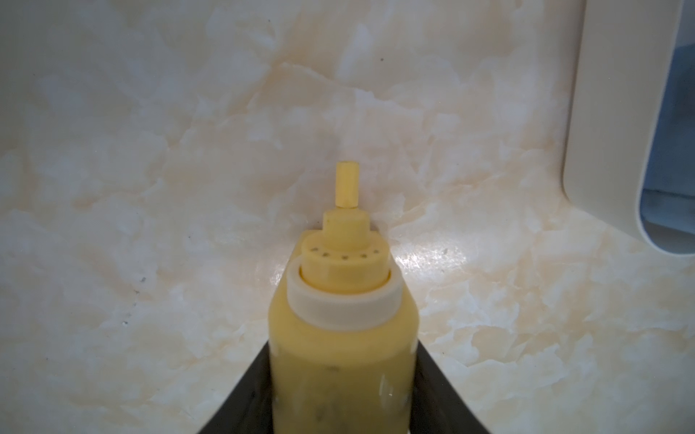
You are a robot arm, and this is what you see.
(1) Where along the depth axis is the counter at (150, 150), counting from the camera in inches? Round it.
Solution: 5 in
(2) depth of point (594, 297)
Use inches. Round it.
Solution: 6 in
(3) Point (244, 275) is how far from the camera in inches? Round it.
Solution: 6 in
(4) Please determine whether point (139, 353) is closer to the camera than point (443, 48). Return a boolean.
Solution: false
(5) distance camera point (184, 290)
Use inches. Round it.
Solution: 6 in
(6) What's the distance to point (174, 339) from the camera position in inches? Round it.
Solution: 6 in
